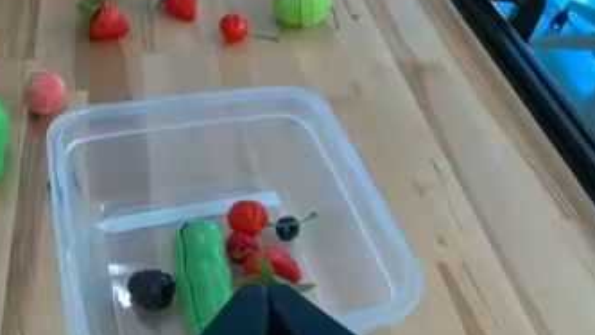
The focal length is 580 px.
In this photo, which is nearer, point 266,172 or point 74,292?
point 74,292

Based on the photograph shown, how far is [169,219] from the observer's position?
369mm

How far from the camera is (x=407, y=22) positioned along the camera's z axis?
595 millimetres

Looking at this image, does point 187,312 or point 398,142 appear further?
point 398,142

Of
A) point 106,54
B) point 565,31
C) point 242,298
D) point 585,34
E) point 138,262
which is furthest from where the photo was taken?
point 565,31

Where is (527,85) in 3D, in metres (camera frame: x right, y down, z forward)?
(0.194, -0.069, 0.539)

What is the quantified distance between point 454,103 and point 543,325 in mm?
208

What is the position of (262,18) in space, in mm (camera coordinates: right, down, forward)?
(-35, -138, 558)

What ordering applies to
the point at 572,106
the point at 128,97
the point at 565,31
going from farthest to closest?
1. the point at 565,31
2. the point at 572,106
3. the point at 128,97

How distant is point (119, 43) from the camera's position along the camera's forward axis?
49.3cm

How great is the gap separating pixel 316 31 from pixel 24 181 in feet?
1.00

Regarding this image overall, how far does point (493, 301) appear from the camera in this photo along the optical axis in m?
0.38

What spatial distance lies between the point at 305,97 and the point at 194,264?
0.431 ft

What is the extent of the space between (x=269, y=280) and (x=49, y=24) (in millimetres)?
320

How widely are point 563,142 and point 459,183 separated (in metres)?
0.11

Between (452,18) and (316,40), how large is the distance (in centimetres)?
15.3

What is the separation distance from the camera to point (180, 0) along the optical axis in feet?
1.71

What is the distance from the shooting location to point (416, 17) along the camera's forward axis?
606 millimetres

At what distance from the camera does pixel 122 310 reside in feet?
1.05

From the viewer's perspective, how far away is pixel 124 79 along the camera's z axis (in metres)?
0.46

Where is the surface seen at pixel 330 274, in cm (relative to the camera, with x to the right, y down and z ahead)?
(1.9, 6.6, 35.7)

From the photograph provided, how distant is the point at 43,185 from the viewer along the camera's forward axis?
0.37 meters

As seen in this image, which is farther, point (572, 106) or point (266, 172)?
point (572, 106)
